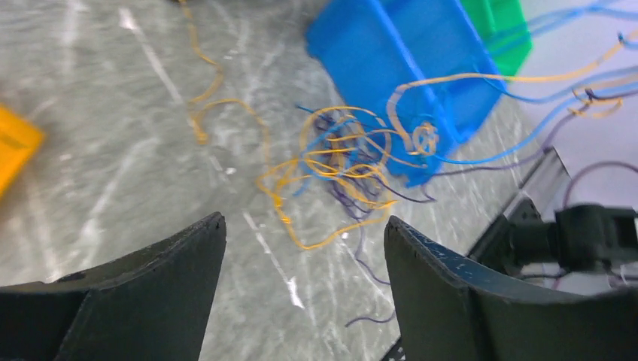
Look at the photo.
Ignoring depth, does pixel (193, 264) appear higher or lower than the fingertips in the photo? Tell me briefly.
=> In the photo, pixel (193, 264) appears lower than the fingertips.
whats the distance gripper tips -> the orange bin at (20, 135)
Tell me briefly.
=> About 19.9cm from the orange bin at (20, 135).
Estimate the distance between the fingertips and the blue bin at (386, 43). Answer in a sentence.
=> Distance is 23.9cm.
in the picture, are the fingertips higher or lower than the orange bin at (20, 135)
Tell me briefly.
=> In the picture, the fingertips appear lower than the orange bin at (20, 135).
